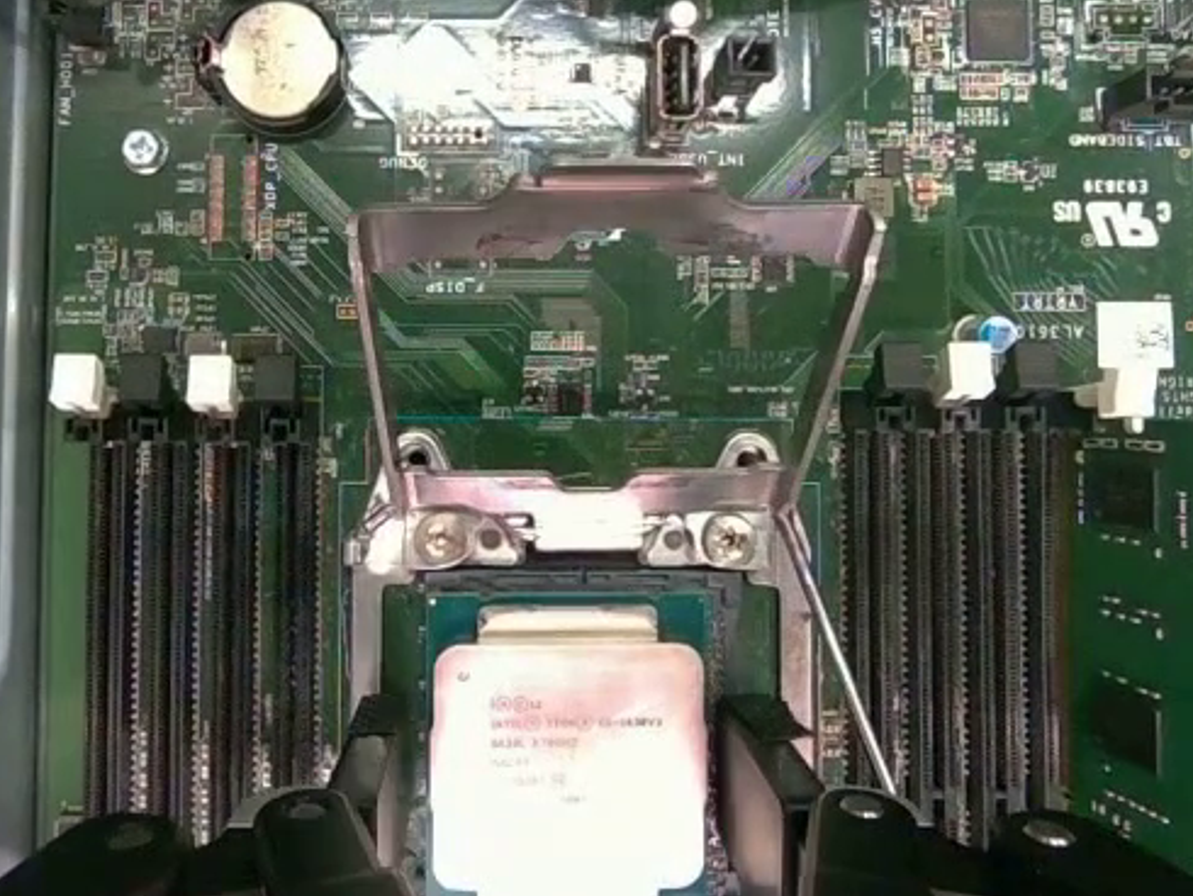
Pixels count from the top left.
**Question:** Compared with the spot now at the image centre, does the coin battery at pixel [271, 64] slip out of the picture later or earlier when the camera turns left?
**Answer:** later

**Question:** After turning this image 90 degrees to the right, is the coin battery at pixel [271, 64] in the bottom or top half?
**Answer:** top

